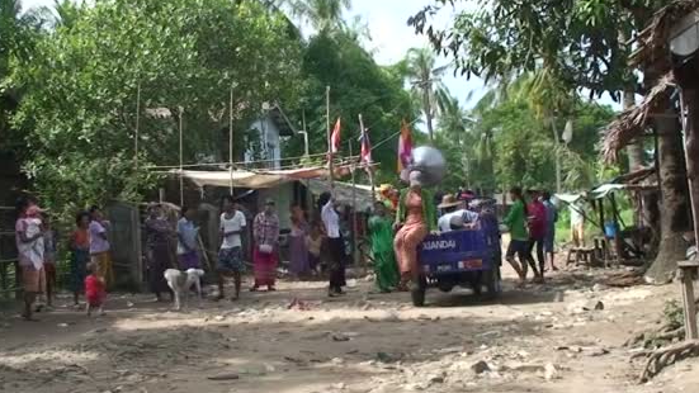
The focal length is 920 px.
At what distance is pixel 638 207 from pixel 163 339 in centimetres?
1398

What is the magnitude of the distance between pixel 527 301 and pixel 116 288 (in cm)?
808

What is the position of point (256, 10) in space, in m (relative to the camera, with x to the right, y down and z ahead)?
(-2.75, -5.52, 27.30)

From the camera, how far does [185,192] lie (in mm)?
21345

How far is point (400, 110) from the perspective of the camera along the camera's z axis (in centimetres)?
4251

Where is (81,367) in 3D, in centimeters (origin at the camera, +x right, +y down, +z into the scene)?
(-229, 146, 785)

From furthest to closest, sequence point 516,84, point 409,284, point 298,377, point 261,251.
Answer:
point 516,84 → point 261,251 → point 409,284 → point 298,377

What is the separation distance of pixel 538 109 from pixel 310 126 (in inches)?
740

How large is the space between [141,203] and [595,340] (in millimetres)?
10916

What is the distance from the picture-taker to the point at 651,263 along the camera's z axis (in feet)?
47.7

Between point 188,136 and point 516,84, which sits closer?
point 188,136

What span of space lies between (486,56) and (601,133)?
6.70 feet

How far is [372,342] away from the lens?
353 inches

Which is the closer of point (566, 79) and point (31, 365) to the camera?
point (31, 365)

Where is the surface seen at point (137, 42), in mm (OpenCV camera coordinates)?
(-5187, -3774, 22548)

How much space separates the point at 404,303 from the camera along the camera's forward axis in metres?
12.6

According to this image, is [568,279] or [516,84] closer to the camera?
[568,279]

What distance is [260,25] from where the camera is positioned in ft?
83.2

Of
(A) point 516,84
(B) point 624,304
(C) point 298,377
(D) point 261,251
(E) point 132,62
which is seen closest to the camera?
(C) point 298,377

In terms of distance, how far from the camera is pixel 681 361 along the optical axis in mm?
6483

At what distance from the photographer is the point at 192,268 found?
48.5 ft

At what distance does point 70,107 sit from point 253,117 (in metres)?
6.35

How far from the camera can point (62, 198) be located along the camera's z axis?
17535mm
